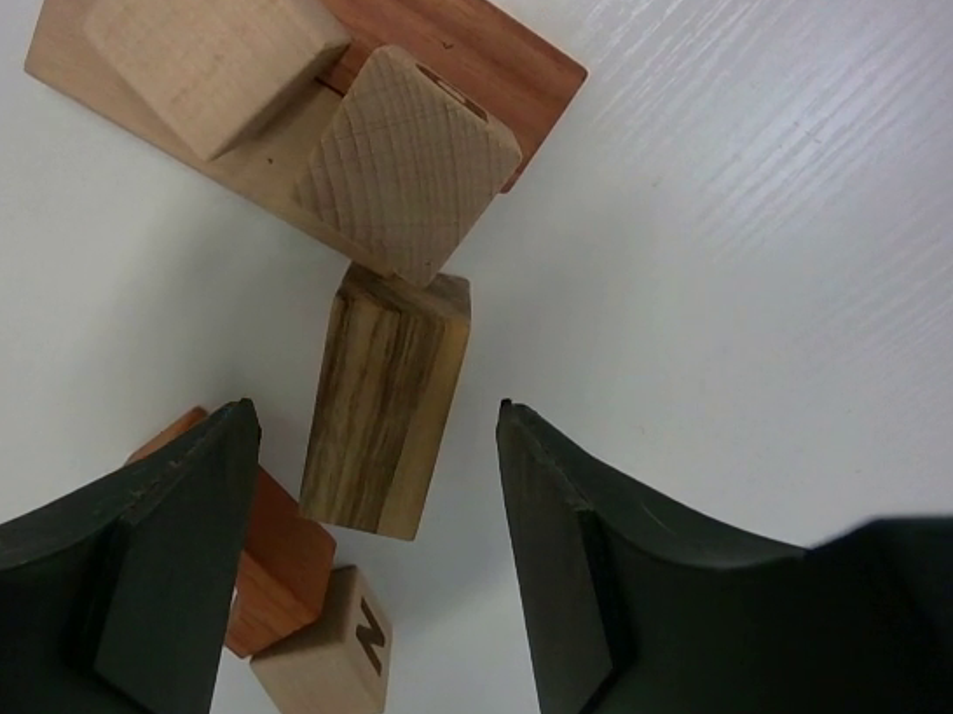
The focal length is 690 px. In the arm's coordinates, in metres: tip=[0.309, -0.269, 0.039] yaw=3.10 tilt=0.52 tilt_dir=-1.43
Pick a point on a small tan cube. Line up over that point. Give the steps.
Small tan cube: pixel (325, 674)
Spot straight below the gripper: (375, 414)
Error right in the picture ≈ -0.016 m
Error up in the picture ≈ -0.083 m
Picture right, in the arm's axes = (cos(yaw), sin(yaw)) = (cos(3.10), sin(3.10)) = (-0.999, 0.042)
Picture up, in the arm's axes = (-sin(yaw), cos(yaw)) = (-0.042, -0.999)
Move = error right * picture right + error up * picture up = -0.016 * (-0.999, 0.042) + (-0.083) * (-0.042, -0.999) = (0.019, 0.082) m
Target = tip + move = (0.309, -0.269) + (0.019, 0.082) = (0.328, -0.187) m
Distance to move = sqrt(0.019^2 + 0.082^2) = 0.084 m
Lined up before the move (within 0.02 m)? 0.084 >= 0.02, so no
